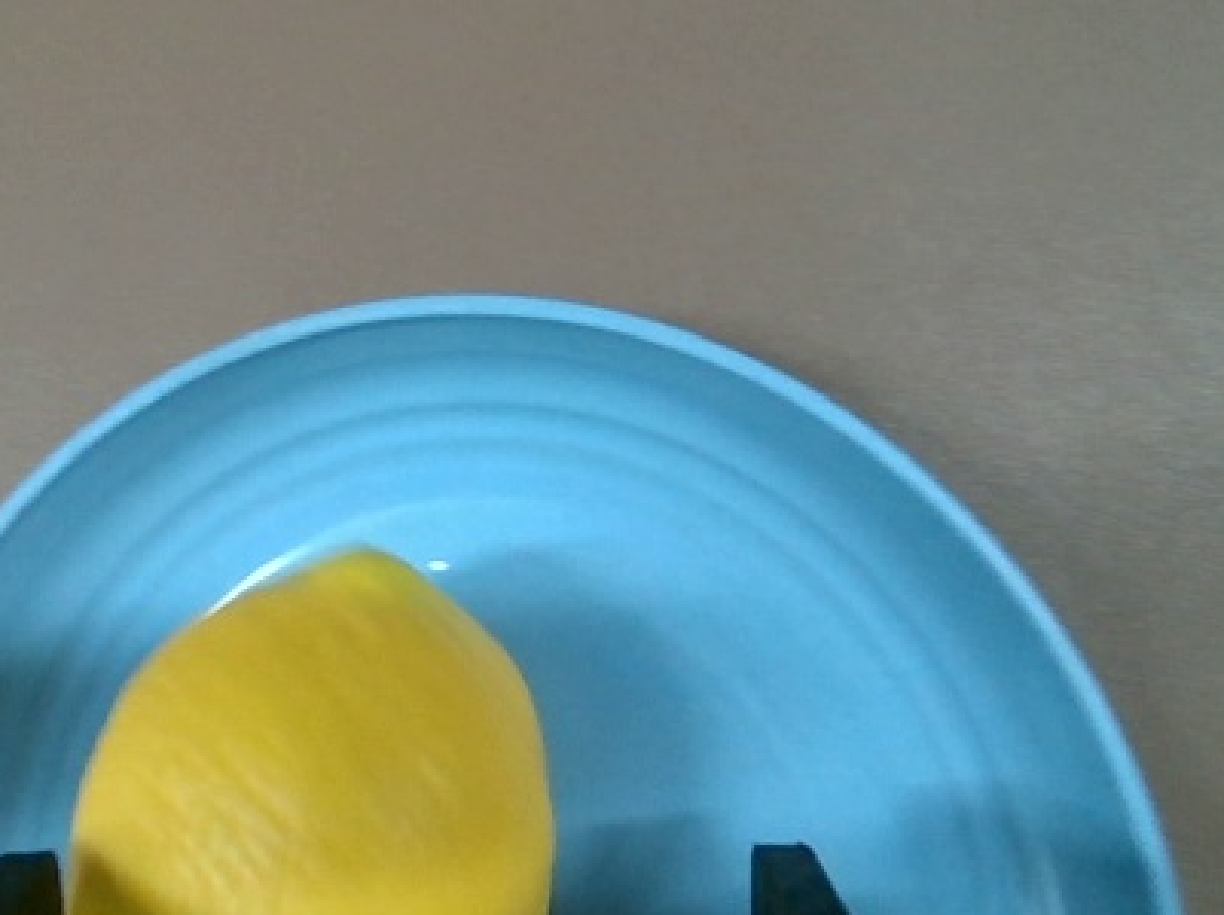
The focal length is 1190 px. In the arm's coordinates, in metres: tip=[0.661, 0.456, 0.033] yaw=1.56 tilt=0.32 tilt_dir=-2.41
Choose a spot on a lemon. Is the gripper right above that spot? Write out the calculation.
Lemon: pixel (315, 843)
Going straight down, the gripper lands at: (412, 864)
Offset right in the picture ≈ -0.002 m
Offset up in the picture ≈ 0.009 m
Picture right, in the arm's axes = (cos(yaw), sin(yaw)) = (cos(1.56), sin(1.56)) = (0.011, 1.000)
Picture up, in the arm's axes = (-sin(yaw), cos(yaw)) = (-1.000, 0.011)
Move = offset right × picture right + offset up × picture up = -0.002 × (0.011, 1.000) + 0.009 × (-1.000, 0.011) = (-0.009, -0.002) m
New position = tip + move = (0.661, 0.456) + (-0.009, -0.002) = (0.652, 0.454) m
Length of the move = √((-0.009)² + (-0.002)²) = 0.009 m
Lined up (within 0.02 m)? 0.009 < 0.02, so yes
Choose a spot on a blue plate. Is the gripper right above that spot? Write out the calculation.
Blue plate: pixel (792, 617)
Going straight down, the gripper lands at: (412, 864)
Offset right in the picture ≈ 0.053 m
Offset up in the picture ≈ 0.033 m
Picture right, in the arm's axes = (cos(yaw), sin(yaw)) = (cos(1.56), sin(1.56)) = (0.011, 1.000)
Picture up, in the arm's axes = (-sin(yaw), cos(yaw)) = (-1.000, 0.011)
Move = offset right × picture right + offset up × picture up = 0.053 × (0.011, 1.000) + 0.033 × (-1.000, 0.011) = (-0.032, 0.053) m
New position = tip + move = (0.661, 0.456) + (-0.032, 0.053) = (0.629, 0.509) m
Length of the move = √((-0.032)² + 0.053²) = 0.062 m
Lined up (within 0.02 m)? 0.062 ≥ 0.02, so no
